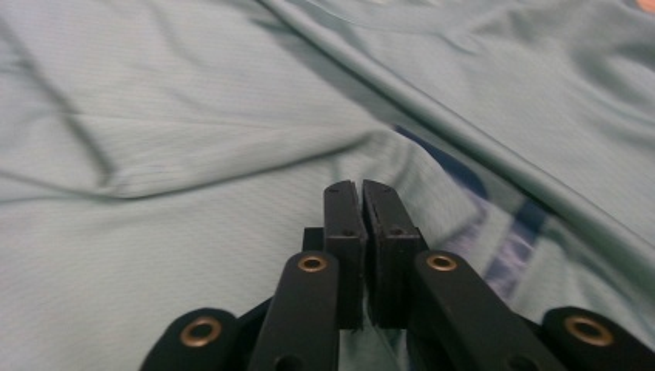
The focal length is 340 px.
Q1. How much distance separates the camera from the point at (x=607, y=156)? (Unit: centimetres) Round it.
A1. About 12 cm.

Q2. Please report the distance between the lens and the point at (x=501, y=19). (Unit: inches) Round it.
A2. Depth: 6 in.

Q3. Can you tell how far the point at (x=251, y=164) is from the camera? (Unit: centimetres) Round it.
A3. I'd estimate 12 cm.

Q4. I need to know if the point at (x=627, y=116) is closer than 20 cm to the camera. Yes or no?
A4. yes

